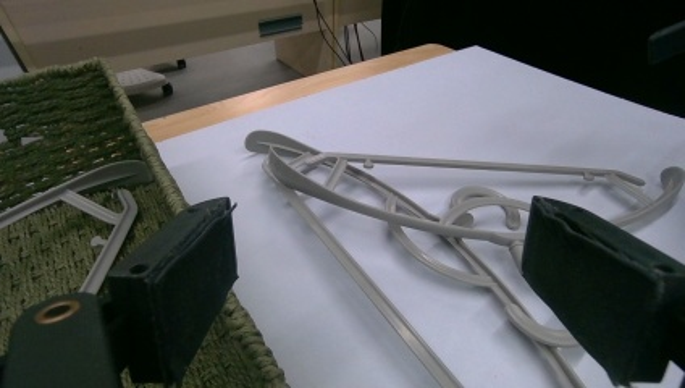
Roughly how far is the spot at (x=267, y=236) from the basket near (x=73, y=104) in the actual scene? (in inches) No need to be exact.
8 in.

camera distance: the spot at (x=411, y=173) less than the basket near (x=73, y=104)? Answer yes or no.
No.

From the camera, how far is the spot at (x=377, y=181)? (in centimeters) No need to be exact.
35 cm.

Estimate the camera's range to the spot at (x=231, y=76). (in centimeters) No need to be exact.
192 cm.

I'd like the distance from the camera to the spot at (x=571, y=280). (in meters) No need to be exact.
0.08 m.

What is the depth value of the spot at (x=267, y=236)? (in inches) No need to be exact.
12 in.

